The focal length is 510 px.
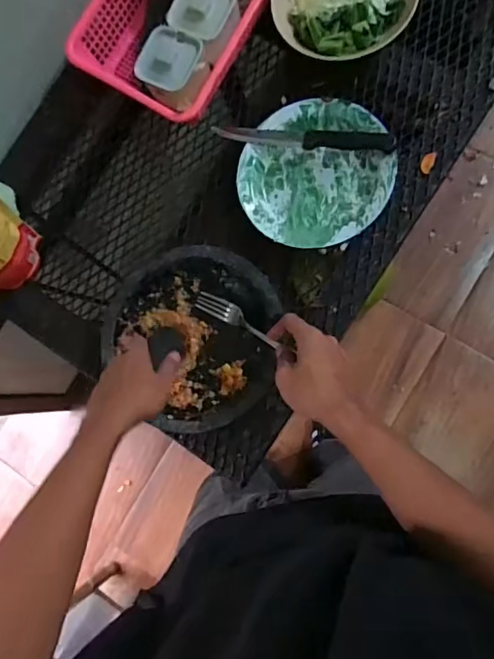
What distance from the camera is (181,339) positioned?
689 millimetres

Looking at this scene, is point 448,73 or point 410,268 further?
point 410,268

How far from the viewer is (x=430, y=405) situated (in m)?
1.389

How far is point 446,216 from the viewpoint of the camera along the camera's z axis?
1.395m

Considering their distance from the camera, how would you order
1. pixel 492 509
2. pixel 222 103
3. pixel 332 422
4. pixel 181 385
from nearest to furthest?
1. pixel 332 422
2. pixel 181 385
3. pixel 222 103
4. pixel 492 509

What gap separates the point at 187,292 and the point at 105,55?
39.7cm

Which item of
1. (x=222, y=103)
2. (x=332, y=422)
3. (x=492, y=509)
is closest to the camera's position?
(x=332, y=422)

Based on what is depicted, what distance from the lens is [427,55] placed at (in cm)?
71.0

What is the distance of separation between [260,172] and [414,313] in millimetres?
850

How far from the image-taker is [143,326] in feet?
2.287

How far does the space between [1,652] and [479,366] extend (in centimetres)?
132.4

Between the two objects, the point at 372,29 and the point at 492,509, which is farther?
the point at 492,509

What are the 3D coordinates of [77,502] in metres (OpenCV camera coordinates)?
(-0.140, 0.143, 0.423)

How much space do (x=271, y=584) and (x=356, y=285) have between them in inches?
16.85

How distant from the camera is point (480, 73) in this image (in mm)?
691

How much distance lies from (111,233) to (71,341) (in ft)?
0.571

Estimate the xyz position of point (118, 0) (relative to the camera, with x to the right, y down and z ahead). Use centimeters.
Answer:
(-18.9, -48.4, 75.0)

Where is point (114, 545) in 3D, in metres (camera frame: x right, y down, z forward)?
(-0.385, 0.630, 1.488)

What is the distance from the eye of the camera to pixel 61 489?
41.8 centimetres

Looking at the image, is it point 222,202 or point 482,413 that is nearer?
point 222,202

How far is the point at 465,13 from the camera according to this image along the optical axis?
706mm

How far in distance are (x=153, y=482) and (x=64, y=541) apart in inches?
45.48

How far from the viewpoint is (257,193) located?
2.382 feet
